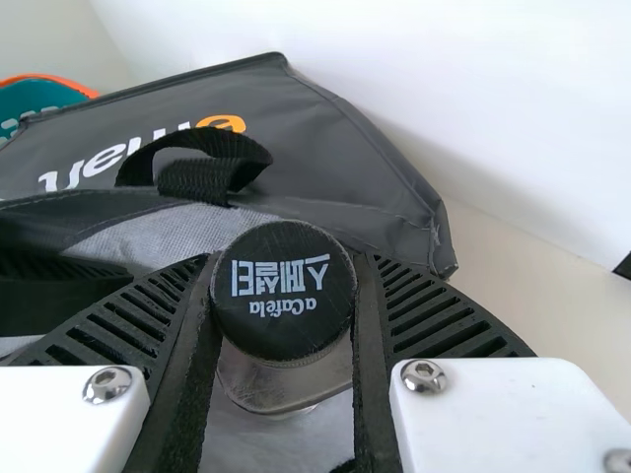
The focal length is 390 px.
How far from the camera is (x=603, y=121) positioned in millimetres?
262

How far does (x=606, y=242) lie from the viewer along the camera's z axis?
0.330 m

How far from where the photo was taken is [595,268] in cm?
35.1

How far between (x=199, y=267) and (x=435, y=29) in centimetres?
27.9

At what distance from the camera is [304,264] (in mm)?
97

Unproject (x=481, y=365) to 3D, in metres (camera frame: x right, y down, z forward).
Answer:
(0.028, 0.022, 0.066)

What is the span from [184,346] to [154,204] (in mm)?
114

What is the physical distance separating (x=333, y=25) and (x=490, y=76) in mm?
153

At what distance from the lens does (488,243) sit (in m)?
0.381

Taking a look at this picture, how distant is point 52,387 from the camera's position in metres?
0.062

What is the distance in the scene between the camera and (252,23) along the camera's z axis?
430 mm

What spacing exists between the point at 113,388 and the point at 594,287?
39.7cm

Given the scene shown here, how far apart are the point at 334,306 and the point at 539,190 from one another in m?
0.314

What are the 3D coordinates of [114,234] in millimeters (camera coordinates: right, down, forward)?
(-91, -1, 174)

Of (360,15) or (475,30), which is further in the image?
(360,15)

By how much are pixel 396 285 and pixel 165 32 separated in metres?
0.621

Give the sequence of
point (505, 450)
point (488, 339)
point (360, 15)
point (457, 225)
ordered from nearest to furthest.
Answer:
point (505, 450) → point (488, 339) → point (360, 15) → point (457, 225)

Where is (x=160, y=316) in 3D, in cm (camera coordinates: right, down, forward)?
(-3.6, 1.9, 8.9)

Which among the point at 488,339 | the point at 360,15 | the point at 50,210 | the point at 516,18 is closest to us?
the point at 488,339

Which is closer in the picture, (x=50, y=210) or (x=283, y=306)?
(x=283, y=306)

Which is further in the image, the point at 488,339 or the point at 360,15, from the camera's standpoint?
the point at 360,15

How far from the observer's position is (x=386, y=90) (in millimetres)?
371

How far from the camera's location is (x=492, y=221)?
395 mm
